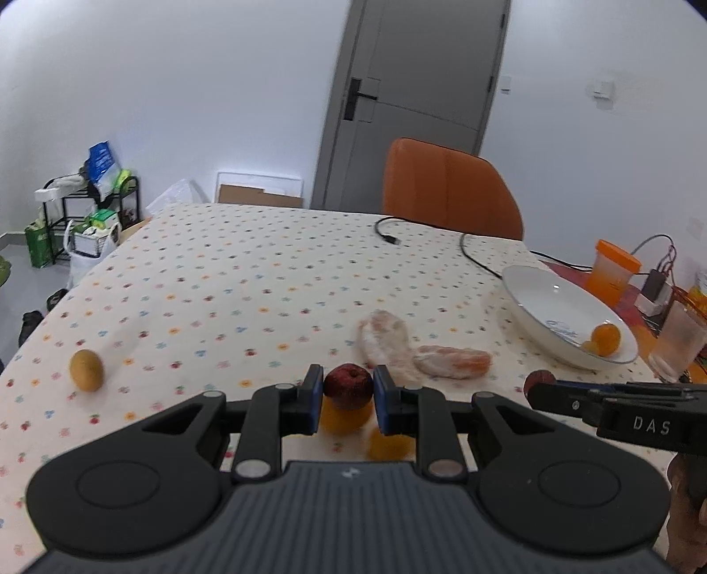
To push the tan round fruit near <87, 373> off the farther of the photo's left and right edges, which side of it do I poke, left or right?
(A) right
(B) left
(B) left
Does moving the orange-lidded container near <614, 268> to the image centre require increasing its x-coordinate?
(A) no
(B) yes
(A) no
